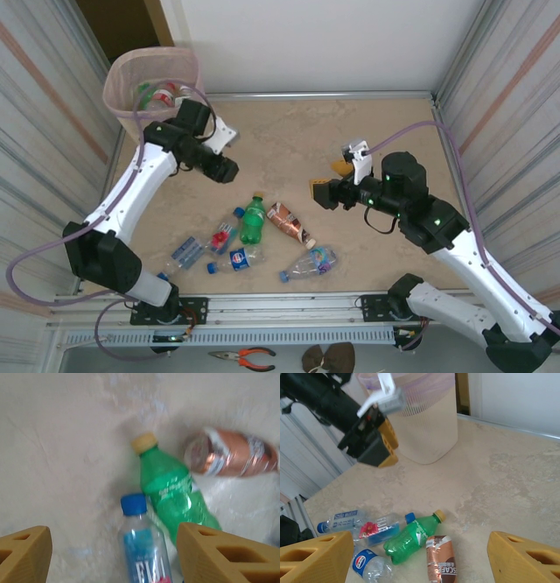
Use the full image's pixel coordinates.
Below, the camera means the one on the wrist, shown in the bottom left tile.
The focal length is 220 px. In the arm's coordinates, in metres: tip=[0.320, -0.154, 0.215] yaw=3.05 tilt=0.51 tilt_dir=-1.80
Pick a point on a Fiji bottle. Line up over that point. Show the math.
Fiji bottle: at (149, 558)
Going straight down, the gripper lands at: (100, 486)
Gap right in the picture ≈ 0.052 m
Gap up in the picture ≈ -0.074 m
Picture right, in the arm's axes = (cos(yaw), sin(yaw)) = (cos(3.05), sin(3.05)) = (-0.996, 0.091)
Picture up, in the arm's axes = (-sin(yaw), cos(yaw)) = (-0.091, -0.996)
Move = gap right × picture right + gap up × picture up = 0.052 × (-0.996, 0.091) + (-0.074) × (-0.091, -0.996) = (-0.045, 0.078) m
New position = tip + move = (0.320, -0.154) + (-0.045, 0.078) = (0.275, -0.076) m
Distance to move = √((-0.045)² + 0.078²) = 0.090 m
Lined up already (within 0.02 m)? 0.090 ≥ 0.02, so no
